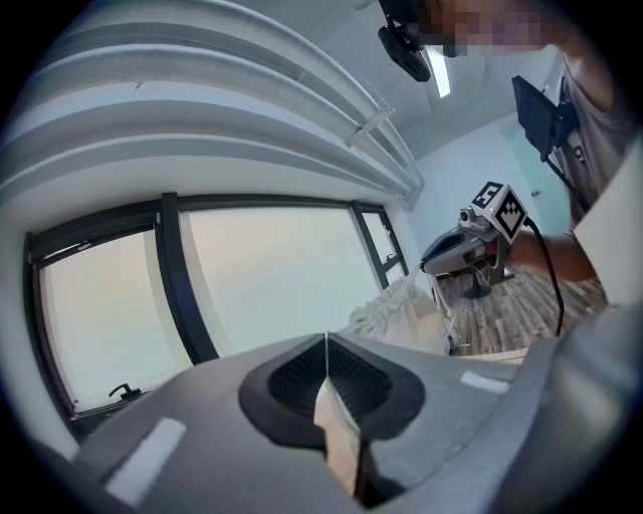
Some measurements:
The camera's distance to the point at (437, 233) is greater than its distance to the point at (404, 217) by 38 centimetres.
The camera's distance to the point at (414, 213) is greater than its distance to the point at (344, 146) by 172 centimetres.
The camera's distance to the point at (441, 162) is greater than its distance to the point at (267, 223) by 120 centimetres.
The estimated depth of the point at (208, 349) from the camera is 48 centimetres.
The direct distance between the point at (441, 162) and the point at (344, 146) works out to 254 centimetres.
